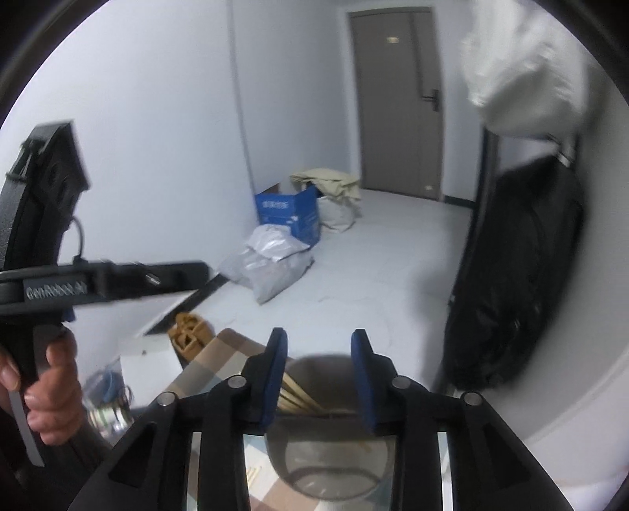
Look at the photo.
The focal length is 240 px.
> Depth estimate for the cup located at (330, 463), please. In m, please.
~0.154 metres
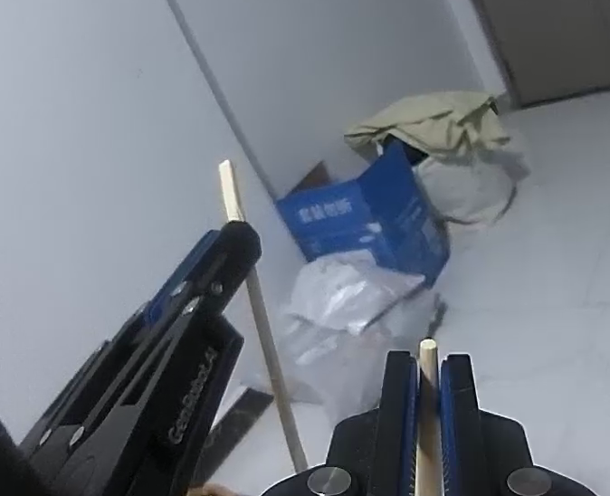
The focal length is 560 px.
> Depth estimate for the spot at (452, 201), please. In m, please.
~1.491 metres
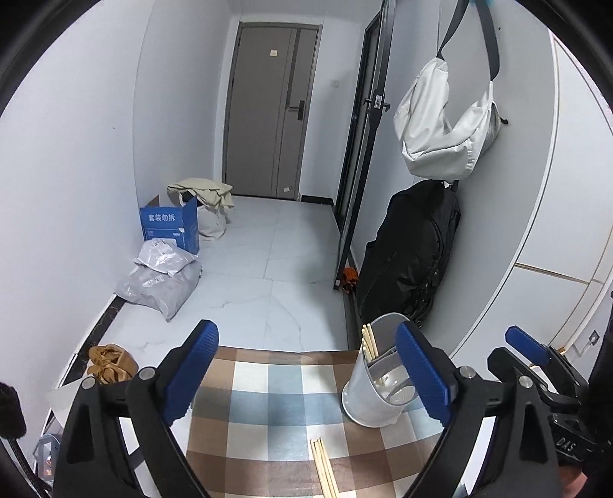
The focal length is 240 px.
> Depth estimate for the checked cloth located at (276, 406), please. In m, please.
~0.325 metres
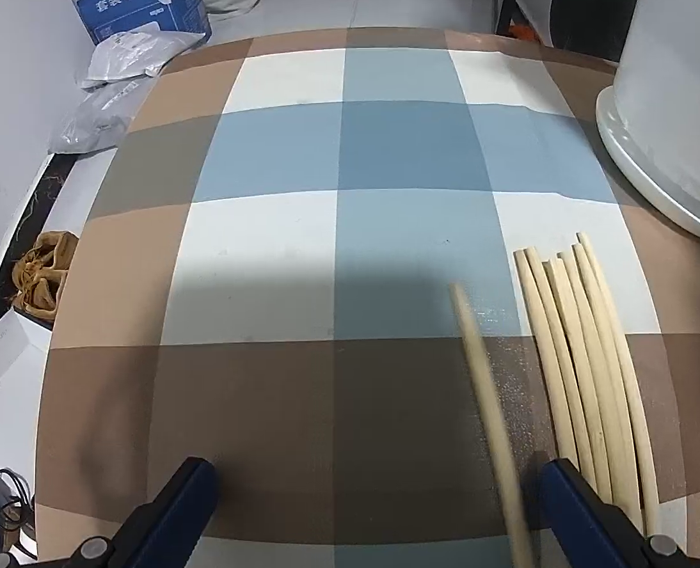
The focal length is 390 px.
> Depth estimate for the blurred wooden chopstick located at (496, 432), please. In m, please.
~0.103 metres
